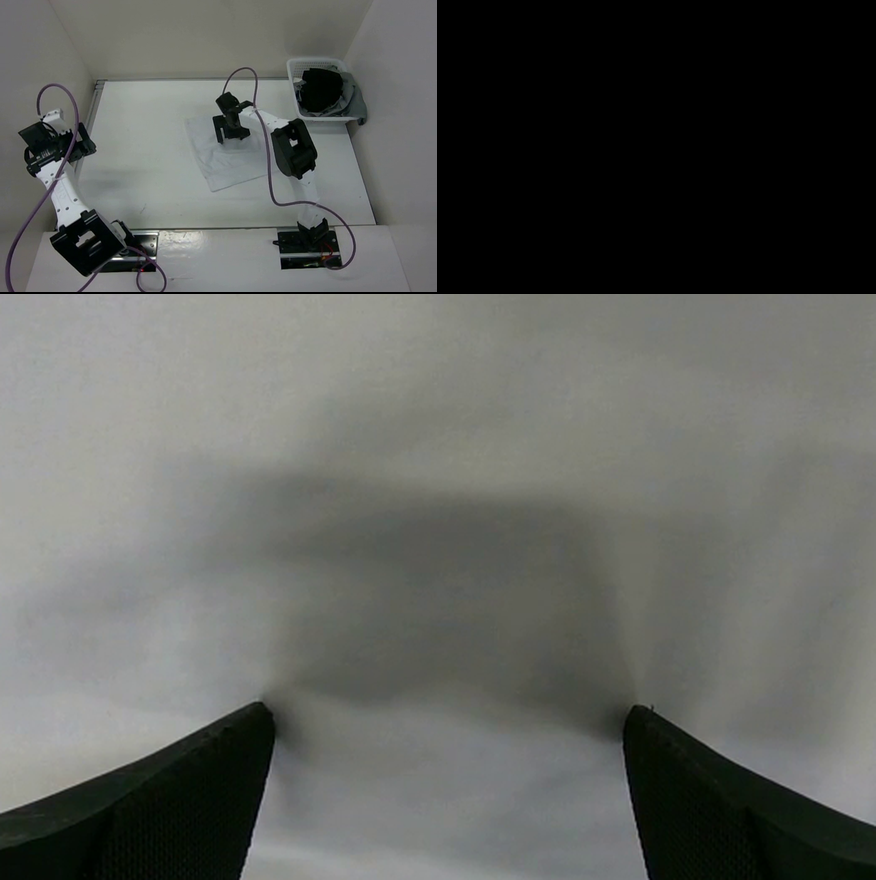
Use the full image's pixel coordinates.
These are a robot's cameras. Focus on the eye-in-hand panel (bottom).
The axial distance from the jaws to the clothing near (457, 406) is 0.024m.
